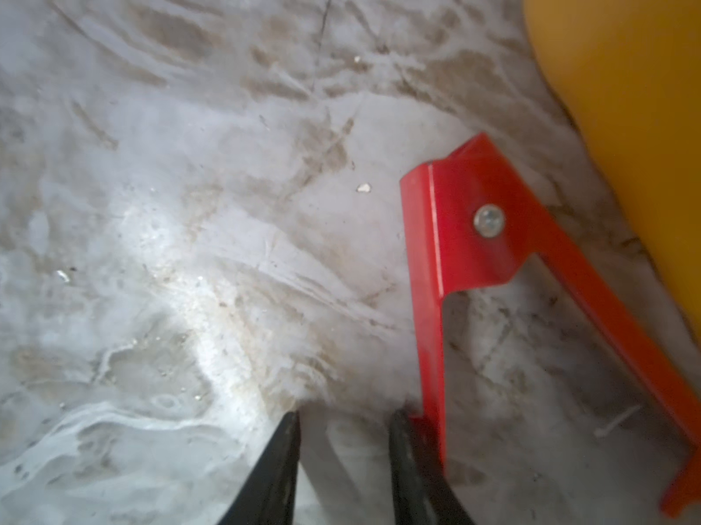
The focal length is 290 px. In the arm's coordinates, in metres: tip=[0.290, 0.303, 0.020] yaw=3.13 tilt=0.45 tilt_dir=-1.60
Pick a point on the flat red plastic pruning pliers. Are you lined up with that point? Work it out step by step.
Flat red plastic pruning pliers: at (469, 236)
Where the gripper would land: (348, 426)
Gap right in the picture: about 0.026 m
Gap up in the picture: about 0.056 m
Picture right, in the arm's axes = (cos(yaw), sin(yaw)) = (cos(3.13), sin(3.13)) = (-1.000, 0.012)
Picture up, in the arm's axes = (-sin(yaw), cos(yaw)) = (-0.012, -1.000)
Move = gap right * picture right + gap up * picture up = 0.026 * (-1.000, 0.012) + 0.056 * (-0.012, -1.000) = (-0.027, -0.056) m
Goal = tip + move = (0.290, 0.303) + (-0.027, -0.056) = (0.263, 0.247) m
Length of the move = sqrt((-0.027)^2 + (-0.056)^2) = 0.062 m
Lined up (within 0.02 m)? 0.062 >= 0.02, so no
